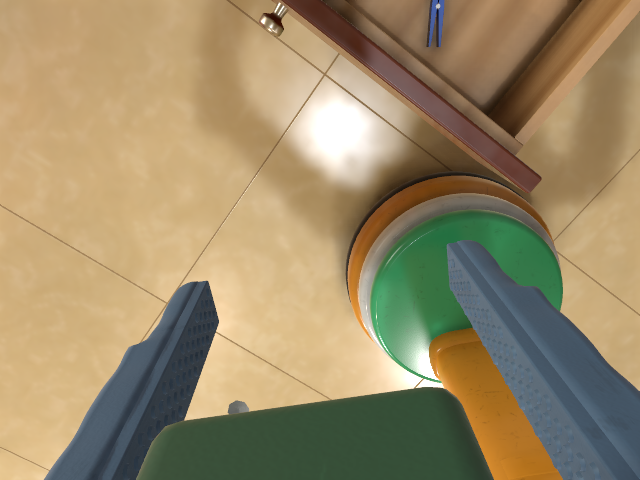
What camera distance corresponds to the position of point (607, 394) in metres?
0.086

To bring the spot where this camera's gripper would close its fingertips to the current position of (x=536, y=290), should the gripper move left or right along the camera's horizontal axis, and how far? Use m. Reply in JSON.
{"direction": "right", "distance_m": 0.052}

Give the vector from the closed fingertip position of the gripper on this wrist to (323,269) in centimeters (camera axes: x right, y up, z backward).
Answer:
(0.4, -5.0, -90.8)

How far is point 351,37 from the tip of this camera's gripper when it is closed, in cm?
26.4

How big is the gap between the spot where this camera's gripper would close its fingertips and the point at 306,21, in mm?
284

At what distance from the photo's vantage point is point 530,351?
0.102 meters

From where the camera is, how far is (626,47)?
0.922m

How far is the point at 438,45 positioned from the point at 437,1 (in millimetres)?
39

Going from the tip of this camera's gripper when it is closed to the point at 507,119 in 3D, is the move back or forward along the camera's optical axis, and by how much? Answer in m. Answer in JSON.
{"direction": "forward", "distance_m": 0.293}

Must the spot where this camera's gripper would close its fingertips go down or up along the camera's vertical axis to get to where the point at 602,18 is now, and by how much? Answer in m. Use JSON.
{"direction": "up", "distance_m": 0.203}

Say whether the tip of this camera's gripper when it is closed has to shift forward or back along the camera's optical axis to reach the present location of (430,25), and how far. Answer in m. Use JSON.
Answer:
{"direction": "forward", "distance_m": 0.301}

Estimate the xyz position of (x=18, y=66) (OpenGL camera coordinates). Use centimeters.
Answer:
(-56.9, 32.7, -92.0)

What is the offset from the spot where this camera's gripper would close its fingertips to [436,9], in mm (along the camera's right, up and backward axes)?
(108, 234, -296)

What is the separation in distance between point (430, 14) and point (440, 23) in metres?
0.013

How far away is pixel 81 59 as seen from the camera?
3.009 ft

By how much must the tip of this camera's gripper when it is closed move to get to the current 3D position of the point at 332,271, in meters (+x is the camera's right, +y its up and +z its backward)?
(0.024, -0.055, -0.910)

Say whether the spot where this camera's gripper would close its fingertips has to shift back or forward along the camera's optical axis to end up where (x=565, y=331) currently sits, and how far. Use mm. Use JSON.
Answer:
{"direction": "back", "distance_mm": 62}

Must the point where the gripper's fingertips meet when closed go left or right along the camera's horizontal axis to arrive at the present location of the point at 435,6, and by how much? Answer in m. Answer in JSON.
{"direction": "right", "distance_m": 0.106}

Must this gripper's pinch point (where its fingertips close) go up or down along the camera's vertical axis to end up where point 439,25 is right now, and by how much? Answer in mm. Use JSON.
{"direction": "up", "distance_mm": 221}
